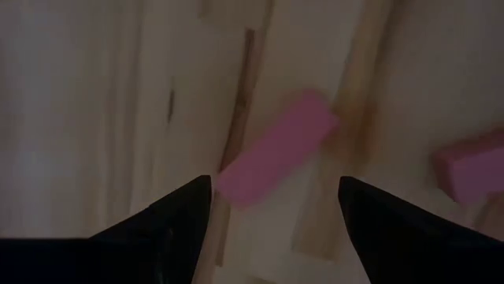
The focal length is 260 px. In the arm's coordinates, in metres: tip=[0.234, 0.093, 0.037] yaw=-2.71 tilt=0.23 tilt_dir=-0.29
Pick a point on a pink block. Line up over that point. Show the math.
Pink block: pixel (289, 141)
Spot straight below the gripper: (284, 160)
Error right in the image ≈ 0.003 m
Error up in the image ≈ 0.012 m
Image right, in the arm's axes = (cos(yaw), sin(yaw)) = (cos(-2.71), sin(-2.71)) = (-0.908, -0.418)
Image up, in the arm's axes = (-sin(yaw), cos(yaw)) = (0.418, -0.908)
Move = error right × image right + error up × image up = 0.003 × (-0.908, -0.418) + 0.012 × (0.418, -0.908) = (0.002, -0.012) m
Target = tip + move = (0.234, 0.093) + (0.002, -0.012) = (0.236, 0.081) m
Distance to move = √(0.002² + (-0.012)²) = 0.012 m
Already lined up (within 0.02 m)? 0.012 < 0.02, so yes
